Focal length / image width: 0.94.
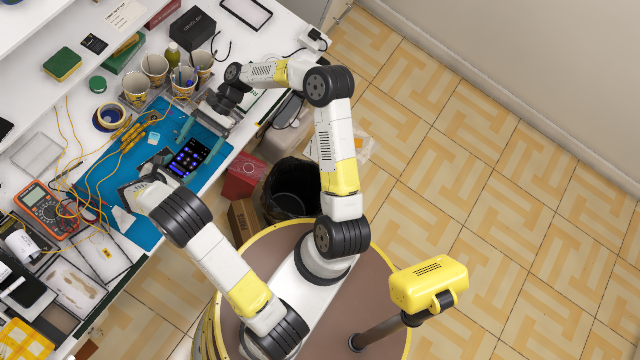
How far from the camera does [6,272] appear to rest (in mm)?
1612

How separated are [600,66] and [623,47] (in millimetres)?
155

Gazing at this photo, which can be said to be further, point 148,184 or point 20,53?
point 20,53

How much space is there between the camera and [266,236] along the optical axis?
5.805 ft

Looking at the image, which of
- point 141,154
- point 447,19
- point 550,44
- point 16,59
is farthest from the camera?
point 447,19

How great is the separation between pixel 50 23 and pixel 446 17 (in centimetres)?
201.9

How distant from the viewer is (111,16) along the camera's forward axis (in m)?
1.900

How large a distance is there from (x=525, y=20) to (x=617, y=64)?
0.468 m

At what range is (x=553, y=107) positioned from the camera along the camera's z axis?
321.7cm

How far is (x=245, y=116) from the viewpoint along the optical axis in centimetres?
207.6

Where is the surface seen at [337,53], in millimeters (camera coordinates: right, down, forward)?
(93, -674, 3226)

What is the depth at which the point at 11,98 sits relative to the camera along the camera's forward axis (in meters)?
1.713

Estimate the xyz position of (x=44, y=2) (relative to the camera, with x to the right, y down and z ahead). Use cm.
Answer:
(-69.2, -44.6, 152.1)

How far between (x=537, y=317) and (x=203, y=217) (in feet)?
7.145

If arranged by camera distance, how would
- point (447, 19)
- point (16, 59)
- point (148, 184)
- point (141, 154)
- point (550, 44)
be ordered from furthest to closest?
point (447, 19), point (550, 44), point (141, 154), point (16, 59), point (148, 184)

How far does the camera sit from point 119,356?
2.369 meters

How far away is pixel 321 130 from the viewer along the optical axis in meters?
1.541

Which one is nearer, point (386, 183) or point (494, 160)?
point (386, 183)

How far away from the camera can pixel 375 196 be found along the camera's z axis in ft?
9.659

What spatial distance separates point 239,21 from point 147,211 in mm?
1124

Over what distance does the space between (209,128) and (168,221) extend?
2.765 feet

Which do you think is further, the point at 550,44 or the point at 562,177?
the point at 562,177

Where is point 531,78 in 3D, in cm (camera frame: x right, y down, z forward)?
(110.2, -52.9, 315.3)
